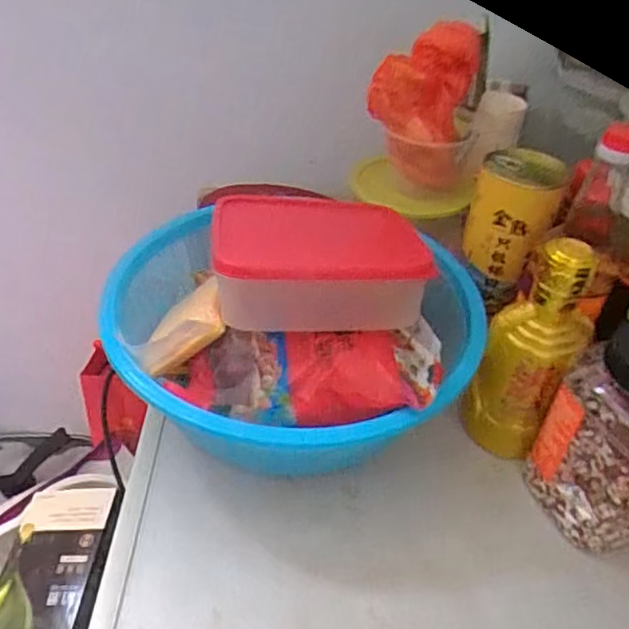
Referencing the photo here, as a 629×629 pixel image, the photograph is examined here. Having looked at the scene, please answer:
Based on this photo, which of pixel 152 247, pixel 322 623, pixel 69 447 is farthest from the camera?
pixel 69 447

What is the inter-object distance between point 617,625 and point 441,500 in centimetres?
15.6

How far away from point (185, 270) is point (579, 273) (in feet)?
1.241

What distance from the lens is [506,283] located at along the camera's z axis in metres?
0.642

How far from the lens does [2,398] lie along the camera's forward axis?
1279 mm

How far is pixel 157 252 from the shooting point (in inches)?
24.27

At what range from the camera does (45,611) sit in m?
0.655

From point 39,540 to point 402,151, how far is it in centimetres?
59.2

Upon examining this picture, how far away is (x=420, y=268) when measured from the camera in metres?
0.490

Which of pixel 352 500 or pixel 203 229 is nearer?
pixel 352 500

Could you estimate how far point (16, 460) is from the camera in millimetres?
1318

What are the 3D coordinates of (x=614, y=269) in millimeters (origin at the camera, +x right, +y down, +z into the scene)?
(275, -41, 574)

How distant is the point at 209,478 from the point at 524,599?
0.881 ft

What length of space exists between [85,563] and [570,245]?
1.911ft

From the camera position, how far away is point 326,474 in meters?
0.542

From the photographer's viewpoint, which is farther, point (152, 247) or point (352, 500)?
point (152, 247)

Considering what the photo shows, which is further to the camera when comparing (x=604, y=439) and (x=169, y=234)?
(x=169, y=234)

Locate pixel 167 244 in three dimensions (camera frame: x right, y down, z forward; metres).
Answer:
(-0.146, -0.069, 0.619)

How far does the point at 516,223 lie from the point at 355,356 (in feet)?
0.744

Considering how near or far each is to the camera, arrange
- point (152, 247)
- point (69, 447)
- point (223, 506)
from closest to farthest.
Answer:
point (223, 506) < point (152, 247) < point (69, 447)

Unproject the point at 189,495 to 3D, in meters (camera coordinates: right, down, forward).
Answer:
(-0.104, 0.150, 0.520)

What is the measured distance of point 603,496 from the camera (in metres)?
0.492

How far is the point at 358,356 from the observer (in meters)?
0.494
